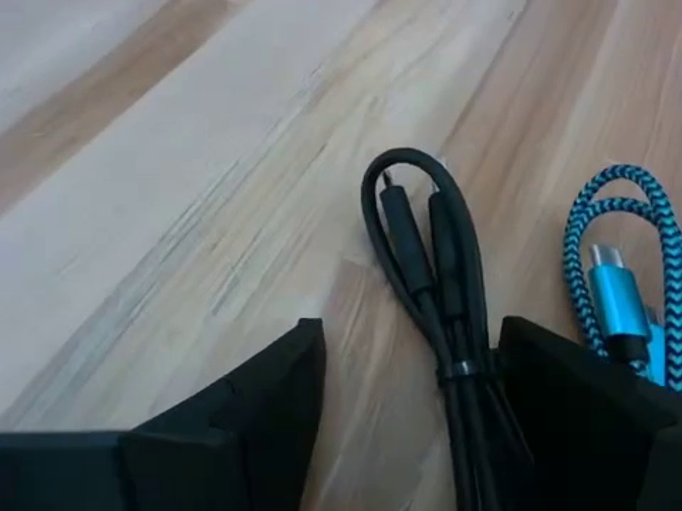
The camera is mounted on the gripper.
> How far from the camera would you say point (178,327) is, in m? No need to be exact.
0.10
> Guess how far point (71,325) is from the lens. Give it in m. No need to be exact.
0.10
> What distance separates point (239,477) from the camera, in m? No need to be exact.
0.06
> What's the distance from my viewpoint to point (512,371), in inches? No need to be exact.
4
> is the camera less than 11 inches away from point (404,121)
yes
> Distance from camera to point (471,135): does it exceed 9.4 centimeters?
yes
